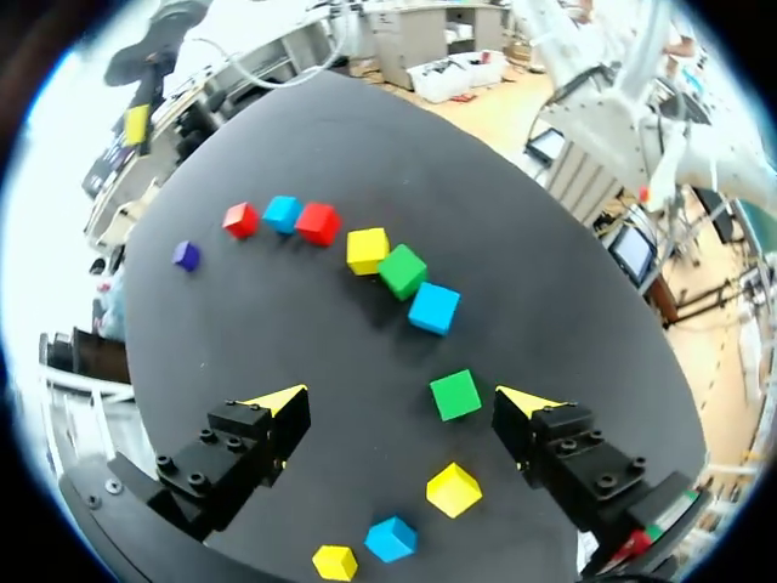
Based on the photo, is the yellow cube seen at column 368, row 243 narrow enough to grip with fingers that open to 60 mm? Reply YES or NO.
=> YES
Is the blue cube seen at column 435, row 303 narrower than a width of 20 mm? Reply YES or NO.
=> NO
Which direction on screen, down or up, brings the yellow cube seen at column 368, row 243 to the green cube seen at column 454, row 391?
=> Down
